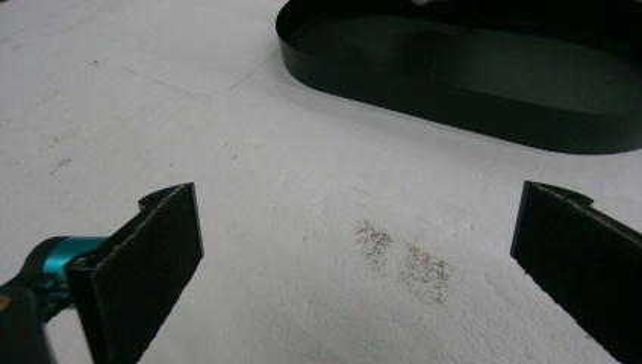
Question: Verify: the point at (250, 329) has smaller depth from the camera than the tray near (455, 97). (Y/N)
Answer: Y

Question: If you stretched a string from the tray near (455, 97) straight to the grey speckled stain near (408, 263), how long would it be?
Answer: about 107 millimetres

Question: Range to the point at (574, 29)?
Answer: about 266 millimetres

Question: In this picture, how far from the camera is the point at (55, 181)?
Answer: about 222 millimetres

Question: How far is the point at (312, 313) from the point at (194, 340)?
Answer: about 54 millimetres

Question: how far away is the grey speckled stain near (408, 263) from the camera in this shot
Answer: about 159 millimetres

